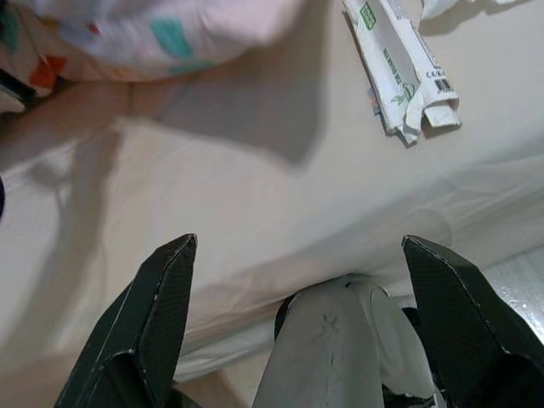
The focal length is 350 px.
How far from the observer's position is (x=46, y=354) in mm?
284

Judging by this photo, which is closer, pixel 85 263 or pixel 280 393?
pixel 280 393

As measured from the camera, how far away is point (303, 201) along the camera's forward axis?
0.227m

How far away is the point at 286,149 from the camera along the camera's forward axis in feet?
0.794

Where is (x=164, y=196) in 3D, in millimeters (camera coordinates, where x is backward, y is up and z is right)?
(-273, 3, -86)

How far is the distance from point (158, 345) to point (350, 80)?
21.3cm

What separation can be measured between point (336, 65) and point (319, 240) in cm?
12.3

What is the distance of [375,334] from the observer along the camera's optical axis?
24.6 cm

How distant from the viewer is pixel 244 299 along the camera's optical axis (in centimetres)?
26.4

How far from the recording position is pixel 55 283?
0.289 meters

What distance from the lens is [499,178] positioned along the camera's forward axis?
0.676 feet

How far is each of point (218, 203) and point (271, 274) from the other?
6.5 cm

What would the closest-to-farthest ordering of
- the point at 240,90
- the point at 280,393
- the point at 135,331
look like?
the point at 135,331 → the point at 280,393 → the point at 240,90

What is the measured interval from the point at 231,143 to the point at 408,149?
12.6 centimetres

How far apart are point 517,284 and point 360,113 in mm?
504

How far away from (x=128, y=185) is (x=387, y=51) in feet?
0.732

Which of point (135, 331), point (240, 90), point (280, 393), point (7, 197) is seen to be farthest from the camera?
point (7, 197)

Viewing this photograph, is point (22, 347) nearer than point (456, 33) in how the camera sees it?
No

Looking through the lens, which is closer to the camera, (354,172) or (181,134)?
(354,172)

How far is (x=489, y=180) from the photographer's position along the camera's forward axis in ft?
0.678

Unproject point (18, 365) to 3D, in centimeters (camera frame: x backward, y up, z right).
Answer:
(-29.3, -14.0, -21.7)

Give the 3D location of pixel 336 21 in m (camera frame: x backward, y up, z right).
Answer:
(-0.248, 0.130, 0.046)

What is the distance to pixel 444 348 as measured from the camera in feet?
0.280
